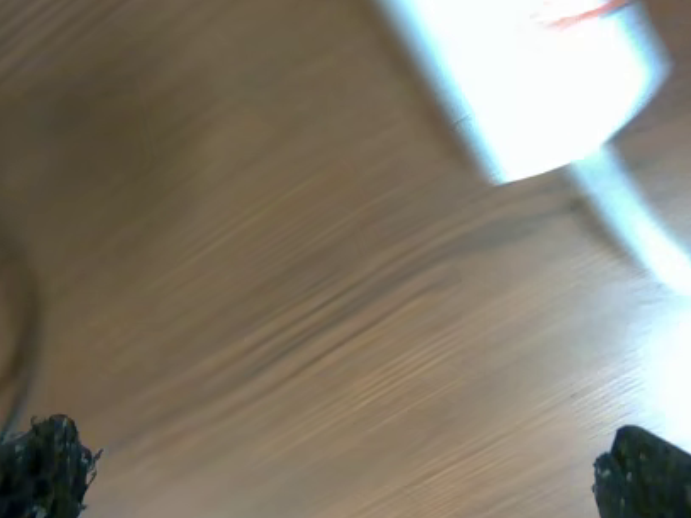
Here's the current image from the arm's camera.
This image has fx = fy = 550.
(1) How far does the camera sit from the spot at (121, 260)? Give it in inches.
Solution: 9.9 inches
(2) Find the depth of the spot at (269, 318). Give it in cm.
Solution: 25.1 centimetres
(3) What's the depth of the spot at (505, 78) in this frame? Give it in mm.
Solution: 205 millimetres
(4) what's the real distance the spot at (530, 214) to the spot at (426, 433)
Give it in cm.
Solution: 10.9 centimetres
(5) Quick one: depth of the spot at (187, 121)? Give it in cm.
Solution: 23.9 centimetres
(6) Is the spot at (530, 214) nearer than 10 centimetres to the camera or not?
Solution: No
